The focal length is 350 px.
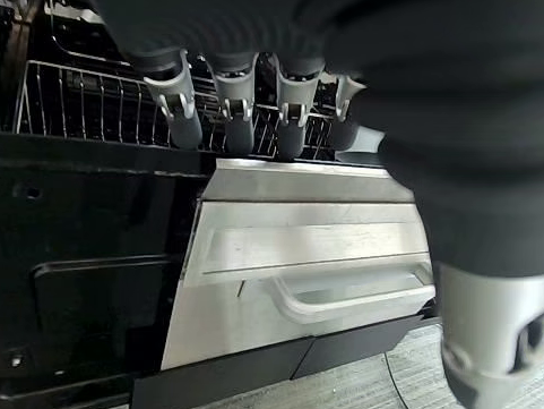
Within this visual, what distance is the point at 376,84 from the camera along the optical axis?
0.067 metres

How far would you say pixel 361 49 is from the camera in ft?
0.209

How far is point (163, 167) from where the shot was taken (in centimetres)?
17.2

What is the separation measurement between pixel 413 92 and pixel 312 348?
11.79 inches

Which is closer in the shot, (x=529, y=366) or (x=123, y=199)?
(x=529, y=366)

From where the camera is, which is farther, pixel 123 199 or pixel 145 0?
pixel 123 199

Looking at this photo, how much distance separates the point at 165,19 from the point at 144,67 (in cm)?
2.6

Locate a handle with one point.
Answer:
[354,305]

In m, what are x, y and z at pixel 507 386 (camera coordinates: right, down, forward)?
(0.055, 0.042, 0.076)

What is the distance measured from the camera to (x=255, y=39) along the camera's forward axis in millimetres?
79

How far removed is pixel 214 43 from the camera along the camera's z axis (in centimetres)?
8.3

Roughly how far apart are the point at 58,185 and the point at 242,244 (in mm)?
94

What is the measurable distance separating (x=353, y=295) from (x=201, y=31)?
0.739ft

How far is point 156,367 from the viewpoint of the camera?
0.269 meters

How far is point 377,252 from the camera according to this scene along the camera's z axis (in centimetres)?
25.2

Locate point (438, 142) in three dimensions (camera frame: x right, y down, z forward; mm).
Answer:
(28, -11, 60)

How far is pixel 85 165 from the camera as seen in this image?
163 millimetres

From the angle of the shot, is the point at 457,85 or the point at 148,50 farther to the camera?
the point at 148,50
